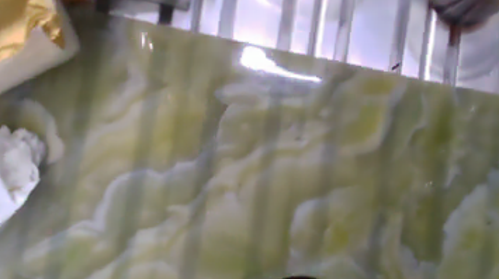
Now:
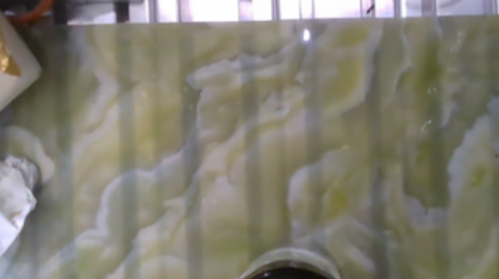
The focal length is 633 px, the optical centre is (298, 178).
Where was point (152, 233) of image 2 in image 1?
[150, 236]
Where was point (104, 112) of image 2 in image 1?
[127, 106]
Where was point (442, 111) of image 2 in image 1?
[446, 172]
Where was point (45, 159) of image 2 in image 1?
[56, 139]
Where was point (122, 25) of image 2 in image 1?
[164, 27]
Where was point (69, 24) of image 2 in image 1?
[110, 14]
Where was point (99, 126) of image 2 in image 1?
[118, 119]
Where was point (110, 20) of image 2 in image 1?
[152, 19]
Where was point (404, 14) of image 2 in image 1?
[426, 78]
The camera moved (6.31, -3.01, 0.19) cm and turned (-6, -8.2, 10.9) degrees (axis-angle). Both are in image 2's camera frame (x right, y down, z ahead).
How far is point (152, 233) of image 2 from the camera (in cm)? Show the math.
Same point in image 1: (150, 236)
Lens distortion: small
Corrected for the turn = (150, 236) rotated by (6, 8.2, -10.9) degrees = (250, 187)
Parallax in x = 250 - 152 = 98 px
Pixels from centre = 250 - 298 = -48 px
Depth = (focal length · move right - pixels from centre · move ahead) / parallax = (633 · 6.31 - (-48) · 0.19) / 98 = (3994.23 - (-9.12)) / 98 = 4003.35 / 98 = 40.9 cm
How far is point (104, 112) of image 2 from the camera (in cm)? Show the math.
Same point in image 1: (127, 106)
Lens distortion: small
Corrected for the turn = (127, 106) rotated by (6, 8.2, -10.9) degrees = (202, 66)
Parallax in x = 202 - 104 = 98 px
Pixels from centre = 202 - 298 = -96 px
Depth = (focal length · move right - pixels from centre · move ahead) / parallax = (633 · 6.31 - (-96) · 0.19) / 98 = (3994.23 - (-18.24)) / 98 = 4012.47 / 98 = 40.9 cm
